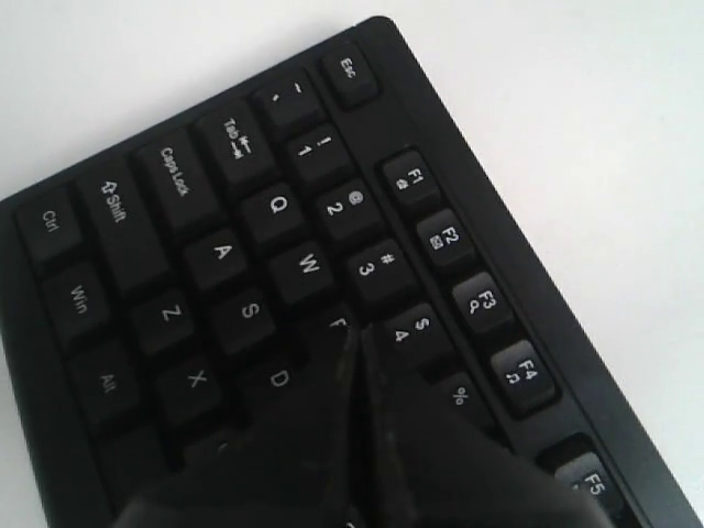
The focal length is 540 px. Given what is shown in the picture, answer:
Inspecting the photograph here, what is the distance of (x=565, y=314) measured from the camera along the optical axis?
0.450 feet

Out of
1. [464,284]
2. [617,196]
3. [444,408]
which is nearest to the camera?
[444,408]

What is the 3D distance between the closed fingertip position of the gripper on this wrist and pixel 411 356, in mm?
21

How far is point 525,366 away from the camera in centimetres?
13.2

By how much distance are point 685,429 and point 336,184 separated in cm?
11.2

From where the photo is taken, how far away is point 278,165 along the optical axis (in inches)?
5.99

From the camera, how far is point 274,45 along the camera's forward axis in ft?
0.59

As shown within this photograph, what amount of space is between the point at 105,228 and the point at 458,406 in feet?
0.34

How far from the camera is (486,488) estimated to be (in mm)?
56

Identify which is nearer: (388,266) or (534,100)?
(388,266)

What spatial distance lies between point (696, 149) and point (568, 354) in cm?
7.9

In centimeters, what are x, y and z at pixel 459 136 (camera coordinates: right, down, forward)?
(3.0, -2.9, 15.1)

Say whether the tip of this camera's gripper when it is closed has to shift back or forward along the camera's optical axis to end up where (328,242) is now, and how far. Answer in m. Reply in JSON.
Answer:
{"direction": "forward", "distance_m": 0.025}

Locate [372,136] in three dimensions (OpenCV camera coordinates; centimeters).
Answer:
(0.6, -3.0, 15.3)

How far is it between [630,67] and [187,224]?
0.467ft

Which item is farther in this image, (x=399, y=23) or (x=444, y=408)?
(x=399, y=23)

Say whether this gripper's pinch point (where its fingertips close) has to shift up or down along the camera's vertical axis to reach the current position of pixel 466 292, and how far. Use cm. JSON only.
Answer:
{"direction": "up", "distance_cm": 2.1}

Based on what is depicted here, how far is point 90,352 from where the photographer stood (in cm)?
14.3

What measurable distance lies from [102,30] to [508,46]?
0.14 meters

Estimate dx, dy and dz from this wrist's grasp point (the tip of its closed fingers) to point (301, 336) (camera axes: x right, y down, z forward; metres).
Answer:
(-0.014, -0.010, 0.018)

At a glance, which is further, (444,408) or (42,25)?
(42,25)

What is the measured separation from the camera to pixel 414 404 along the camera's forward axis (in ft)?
0.27

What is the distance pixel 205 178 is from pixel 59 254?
4.5 centimetres

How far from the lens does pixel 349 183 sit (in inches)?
5.83

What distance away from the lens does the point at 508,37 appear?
0.575 ft

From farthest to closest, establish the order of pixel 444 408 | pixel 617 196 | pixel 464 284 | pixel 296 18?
pixel 296 18 → pixel 617 196 → pixel 464 284 → pixel 444 408

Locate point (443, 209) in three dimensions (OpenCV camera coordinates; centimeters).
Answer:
(2.5, -0.9, 14.4)
